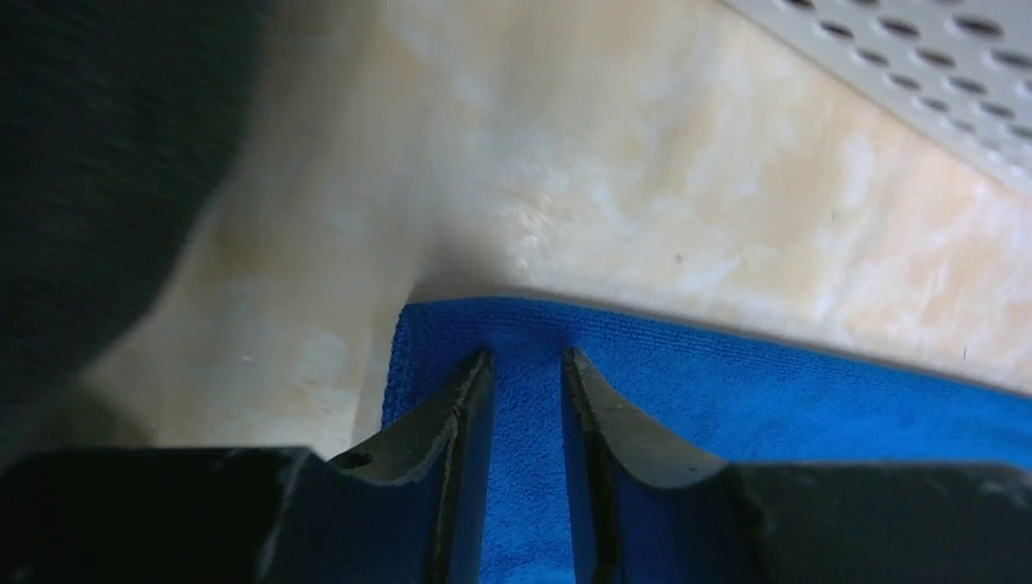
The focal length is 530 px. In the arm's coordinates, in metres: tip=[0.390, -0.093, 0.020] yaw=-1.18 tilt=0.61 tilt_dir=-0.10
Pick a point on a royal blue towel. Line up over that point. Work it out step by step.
Royal blue towel: at (761, 400)
Going straight down, the gripper lands at: (520, 354)
Error right in the image: about 0.095 m
Error up in the image: about -0.035 m
Image right, in the arm's axes = (cos(yaw), sin(yaw)) = (cos(-1.18), sin(-1.18)) = (0.381, -0.925)
Image up, in the arm's axes = (-sin(yaw), cos(yaw)) = (0.925, 0.381)
Move = error right * image right + error up * image up = 0.095 * (0.381, -0.925) + (-0.035) * (0.925, 0.381) = (0.004, -0.101) m
Goal = tip + move = (0.390, -0.093) + (0.004, -0.101) = (0.394, -0.194) m
Length of the move = sqrt(0.004^2 + (-0.101)^2) = 0.101 m
Lined up already (within 0.02 m)? 0.101 >= 0.02, so no
